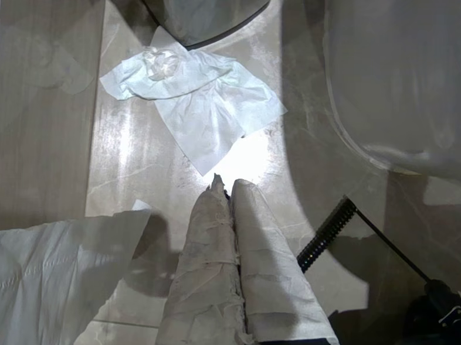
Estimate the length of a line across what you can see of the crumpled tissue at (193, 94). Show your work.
Real size ≈ 19.5 cm
Edge pixels: (143, 51), (242, 137)
Apparent size = √((242 − 143)² + (137 − 51)²) = 131 px
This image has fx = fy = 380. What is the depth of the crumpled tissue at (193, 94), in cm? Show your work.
Distance = focal length × real size / apparent size = 380 × 19.5 / 131 = 56.6 cm
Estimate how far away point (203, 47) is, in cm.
56.6
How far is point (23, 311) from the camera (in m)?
0.18
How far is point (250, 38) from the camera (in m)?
0.57
